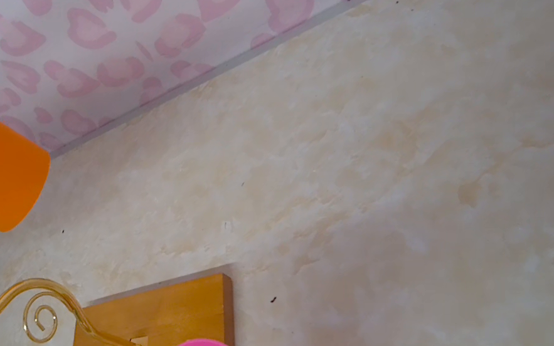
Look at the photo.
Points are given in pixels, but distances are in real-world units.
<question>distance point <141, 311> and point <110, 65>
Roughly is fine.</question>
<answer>0.35 m</answer>
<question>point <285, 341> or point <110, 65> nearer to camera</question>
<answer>point <285, 341></answer>
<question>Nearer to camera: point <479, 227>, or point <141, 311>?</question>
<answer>point <479, 227></answer>
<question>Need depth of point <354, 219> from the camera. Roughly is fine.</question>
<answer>0.40 m</answer>
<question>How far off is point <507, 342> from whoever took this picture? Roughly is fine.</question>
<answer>0.32 m</answer>
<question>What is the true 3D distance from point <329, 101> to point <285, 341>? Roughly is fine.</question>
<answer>0.24 m</answer>
